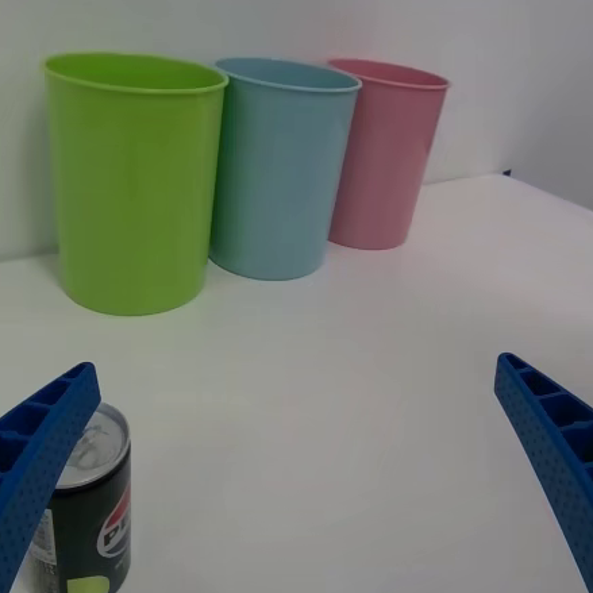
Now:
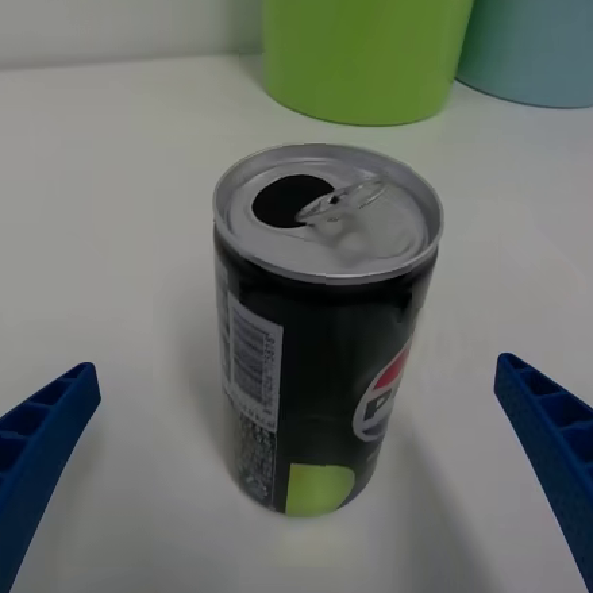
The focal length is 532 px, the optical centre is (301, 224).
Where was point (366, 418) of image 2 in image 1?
[106, 544]
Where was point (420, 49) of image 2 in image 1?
[172, 261]
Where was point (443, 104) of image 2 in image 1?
[198, 287]
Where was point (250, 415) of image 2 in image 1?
[41, 558]
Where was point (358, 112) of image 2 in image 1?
[133, 306]
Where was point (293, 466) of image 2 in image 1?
[68, 582]
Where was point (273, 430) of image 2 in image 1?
[54, 563]
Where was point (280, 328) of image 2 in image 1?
[50, 510]
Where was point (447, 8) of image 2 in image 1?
[187, 234]
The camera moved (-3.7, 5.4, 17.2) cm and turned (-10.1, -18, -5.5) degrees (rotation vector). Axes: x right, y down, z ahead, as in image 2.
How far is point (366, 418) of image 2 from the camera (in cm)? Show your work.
In image 1: (106, 544)
Lens distortion: small
Corrected for the turn = (106, 544) rotated by (10.1, 18, 5.5) degrees = (268, 402)
Parallax in x = 268 − 366 = -98 px
Pixels from centre = 268 − 301 = -33 px
Depth = (focal length × move right − pixels from centre × move ahead) ÷ parallax = (532 × (-3.7) − (-33) × 17.2) ÷ (-98) = (-1968.4 − (-567.6)) ÷ (-98) = -1400.8 ÷ (-98) = 14.3 cm
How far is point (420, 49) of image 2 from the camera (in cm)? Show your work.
In image 1: (172, 261)
Lens distortion: small
Corrected for the turn = (172, 261) rotated by (10.1, 18, 5.5) degrees = (343, 162)
Parallax in y = 162 − 49 = 113 px
Pixels from centre = 162 − 224 = -62 px
Depth = (focal length × move down − pixels from centre × move ahead) ÷ parallax = (532 × 5.4 − (-62) × 17.2) ÷ 113 = (2872.8 − (-1066.4)) ÷ 113 = 3939.2 ÷ 113 = 34.9 cm
